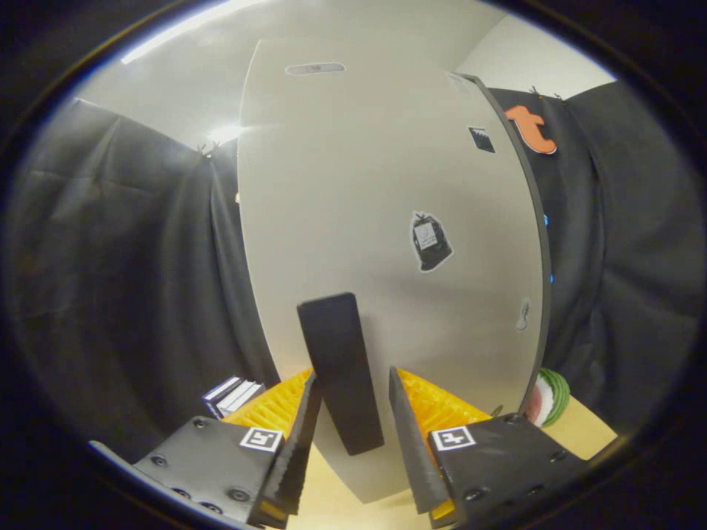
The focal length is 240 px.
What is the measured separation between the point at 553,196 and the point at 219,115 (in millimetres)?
1581

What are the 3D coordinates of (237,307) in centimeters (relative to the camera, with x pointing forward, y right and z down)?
(81.2, -43.2, 17.6)

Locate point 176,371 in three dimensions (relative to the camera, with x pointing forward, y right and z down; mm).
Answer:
(527, -558, 370)

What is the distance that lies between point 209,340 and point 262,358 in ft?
0.709

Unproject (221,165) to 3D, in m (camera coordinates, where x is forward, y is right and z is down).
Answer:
(0.871, -0.588, -0.513)

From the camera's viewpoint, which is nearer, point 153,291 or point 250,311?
point 153,291

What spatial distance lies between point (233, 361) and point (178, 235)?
1.805 feet

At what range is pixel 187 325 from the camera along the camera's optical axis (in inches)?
24.71

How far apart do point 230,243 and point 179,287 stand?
28.4 cm

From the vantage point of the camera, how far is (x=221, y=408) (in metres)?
0.396

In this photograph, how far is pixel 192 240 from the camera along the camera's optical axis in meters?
0.730

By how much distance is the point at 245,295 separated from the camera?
32.27 inches

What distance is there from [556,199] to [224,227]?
4.115ft

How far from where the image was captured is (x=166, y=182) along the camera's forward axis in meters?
0.618

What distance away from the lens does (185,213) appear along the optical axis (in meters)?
0.710

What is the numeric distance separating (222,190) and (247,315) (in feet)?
1.939

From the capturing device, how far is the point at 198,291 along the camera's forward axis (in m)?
0.710

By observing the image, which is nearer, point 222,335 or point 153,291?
point 153,291

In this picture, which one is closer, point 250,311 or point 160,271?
point 160,271

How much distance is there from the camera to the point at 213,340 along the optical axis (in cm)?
69.9

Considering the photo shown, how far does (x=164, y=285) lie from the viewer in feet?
1.924
